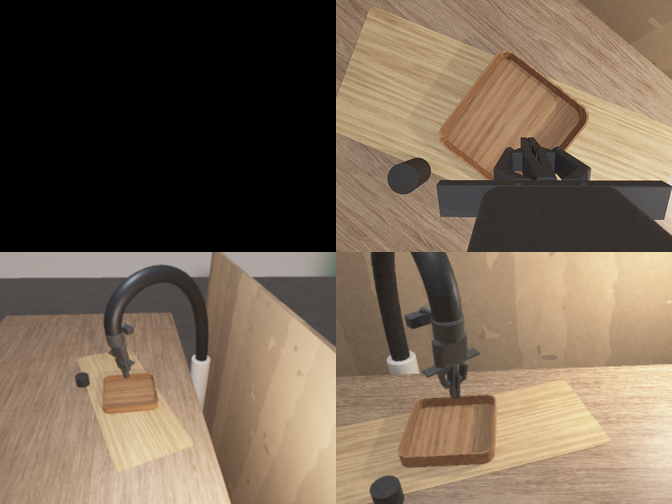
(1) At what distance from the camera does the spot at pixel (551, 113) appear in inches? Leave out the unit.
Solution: 10.8
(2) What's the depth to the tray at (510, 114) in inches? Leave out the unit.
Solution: 10.9
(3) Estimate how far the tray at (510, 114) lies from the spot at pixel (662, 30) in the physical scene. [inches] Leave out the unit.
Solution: 21.5
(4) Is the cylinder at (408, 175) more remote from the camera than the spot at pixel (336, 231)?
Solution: no
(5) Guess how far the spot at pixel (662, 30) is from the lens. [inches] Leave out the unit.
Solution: 16.2
